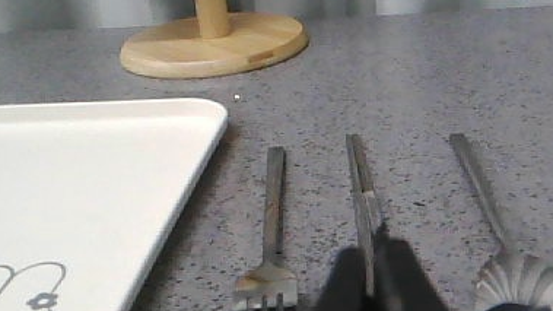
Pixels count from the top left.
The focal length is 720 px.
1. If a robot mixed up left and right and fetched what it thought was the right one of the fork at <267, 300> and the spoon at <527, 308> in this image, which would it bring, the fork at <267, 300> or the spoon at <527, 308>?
the fork
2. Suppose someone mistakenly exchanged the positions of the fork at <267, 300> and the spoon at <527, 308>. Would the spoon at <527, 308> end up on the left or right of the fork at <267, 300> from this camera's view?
left
